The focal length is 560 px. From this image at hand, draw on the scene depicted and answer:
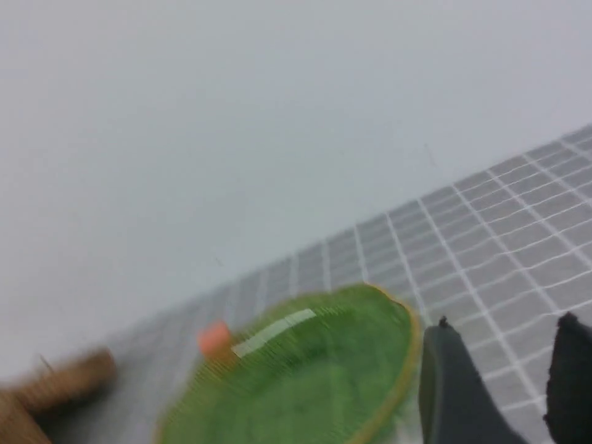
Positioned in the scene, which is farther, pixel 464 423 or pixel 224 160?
pixel 224 160

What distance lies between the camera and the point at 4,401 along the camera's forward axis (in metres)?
0.52

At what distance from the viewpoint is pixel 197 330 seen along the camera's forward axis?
70.6 cm

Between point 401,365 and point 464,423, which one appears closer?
point 464,423

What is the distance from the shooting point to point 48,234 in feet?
2.46

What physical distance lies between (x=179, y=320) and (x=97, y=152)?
0.810 ft

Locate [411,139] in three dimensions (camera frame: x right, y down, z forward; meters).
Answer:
(0.146, -0.105, 0.716)

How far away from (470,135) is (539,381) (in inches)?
15.84

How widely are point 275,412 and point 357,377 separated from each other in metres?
0.08

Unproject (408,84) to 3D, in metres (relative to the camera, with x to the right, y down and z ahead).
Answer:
(0.136, -0.166, 0.685)

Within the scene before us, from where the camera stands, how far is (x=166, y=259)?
0.78m

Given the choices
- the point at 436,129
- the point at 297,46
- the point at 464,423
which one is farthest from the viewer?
the point at 436,129

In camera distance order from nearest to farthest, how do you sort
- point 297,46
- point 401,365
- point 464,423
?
1. point 464,423
2. point 401,365
3. point 297,46

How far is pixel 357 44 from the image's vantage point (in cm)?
66.1

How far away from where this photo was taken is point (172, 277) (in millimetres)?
788

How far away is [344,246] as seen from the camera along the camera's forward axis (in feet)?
2.39

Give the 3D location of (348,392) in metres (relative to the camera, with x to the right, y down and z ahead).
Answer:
(0.044, 0.143, 0.466)

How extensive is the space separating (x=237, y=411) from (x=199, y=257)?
30.1 centimetres

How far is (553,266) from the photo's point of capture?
496mm

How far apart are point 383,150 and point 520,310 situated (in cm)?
31.4

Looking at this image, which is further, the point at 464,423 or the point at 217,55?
the point at 217,55

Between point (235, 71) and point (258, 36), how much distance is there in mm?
49

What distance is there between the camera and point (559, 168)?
0.66m
